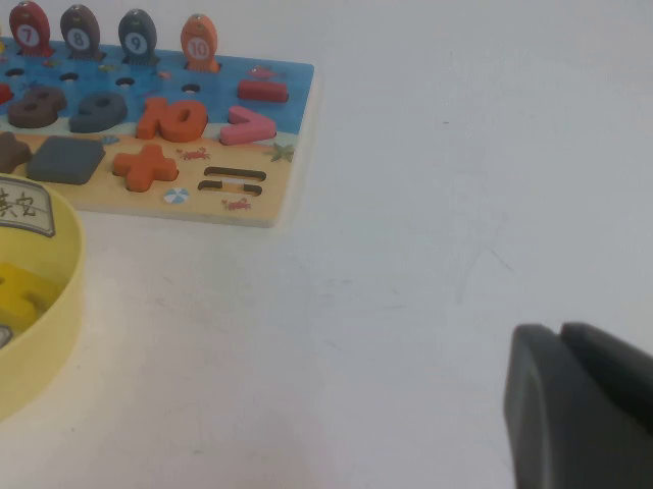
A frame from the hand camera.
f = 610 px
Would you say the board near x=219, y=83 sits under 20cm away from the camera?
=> No
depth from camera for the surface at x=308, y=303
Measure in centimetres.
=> It's roughly 29.7cm from the lens.
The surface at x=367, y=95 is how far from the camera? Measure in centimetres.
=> Roughly 44.5cm.
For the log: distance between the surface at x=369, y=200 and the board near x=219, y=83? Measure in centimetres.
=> Close to 15.9cm.
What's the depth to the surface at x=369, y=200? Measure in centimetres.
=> Maybe 35.6cm.
